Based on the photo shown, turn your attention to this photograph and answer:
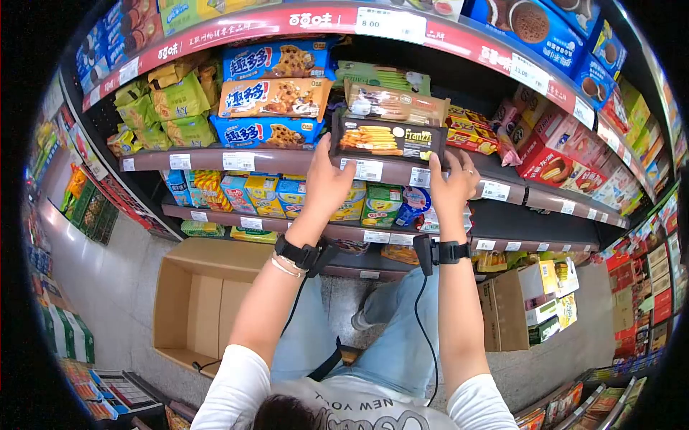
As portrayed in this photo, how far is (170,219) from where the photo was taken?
2.384 feet

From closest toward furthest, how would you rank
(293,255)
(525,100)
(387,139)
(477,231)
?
1. (293,255)
2. (387,139)
3. (525,100)
4. (477,231)

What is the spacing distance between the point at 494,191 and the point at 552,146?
188 millimetres

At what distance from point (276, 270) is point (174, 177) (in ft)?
1.893

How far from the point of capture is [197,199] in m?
0.589

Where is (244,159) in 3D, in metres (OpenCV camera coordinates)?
(-0.229, -0.111, 0.389)

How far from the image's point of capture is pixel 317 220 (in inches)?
11.68

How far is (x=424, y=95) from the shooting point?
14.98 inches

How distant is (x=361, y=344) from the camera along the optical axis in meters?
0.823

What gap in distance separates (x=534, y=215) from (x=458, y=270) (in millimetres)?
714

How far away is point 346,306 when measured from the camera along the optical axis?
90.9cm

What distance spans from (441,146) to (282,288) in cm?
36.2

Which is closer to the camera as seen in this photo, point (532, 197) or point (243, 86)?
point (243, 86)

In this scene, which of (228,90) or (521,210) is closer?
(228,90)

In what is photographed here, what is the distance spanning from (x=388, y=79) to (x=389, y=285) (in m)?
0.710

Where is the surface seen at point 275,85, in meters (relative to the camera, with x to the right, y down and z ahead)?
(-0.143, -0.220, 0.307)

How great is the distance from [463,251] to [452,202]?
0.078m

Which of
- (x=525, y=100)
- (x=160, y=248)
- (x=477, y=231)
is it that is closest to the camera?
(x=525, y=100)

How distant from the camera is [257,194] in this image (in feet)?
1.733

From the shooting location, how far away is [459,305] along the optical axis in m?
0.306

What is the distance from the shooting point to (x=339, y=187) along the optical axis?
30.8cm

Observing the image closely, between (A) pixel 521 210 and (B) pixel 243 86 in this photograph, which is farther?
(A) pixel 521 210

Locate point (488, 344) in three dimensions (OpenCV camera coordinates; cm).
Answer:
(52.9, 53.4, 68.5)
